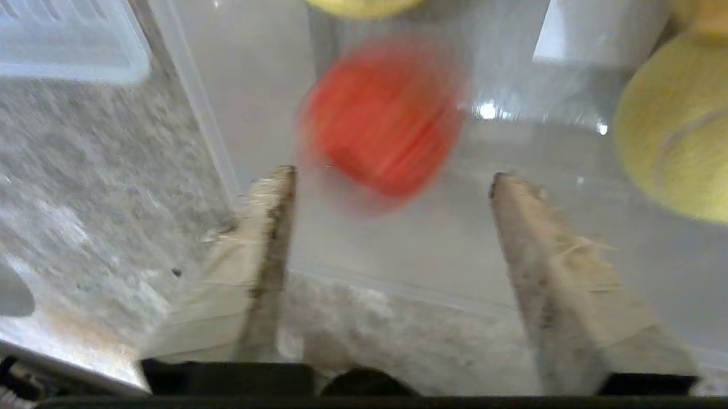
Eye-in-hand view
distance camera the spot at (600,44)
(Unit: metres) A rough figure will do. Tell me briefly. Answer: The depth is 0.15 meters.
Distance of the spot at (560,171) from the lens? (Unit: metres) A rough figure will do. Tell me briefly. Answer: Roughly 0.19 meters from the viewpoint.
Nearer to camera: the spot at (122,306), or the spot at (37,184)? Tell me briefly. Answer: It looks like the spot at (37,184) is nearer.
camera to the spot at (706,231) distance pls
(Unit: metres) A rough figure will do. Tell me briefly. Answer: I'd estimate 0.19 meters.
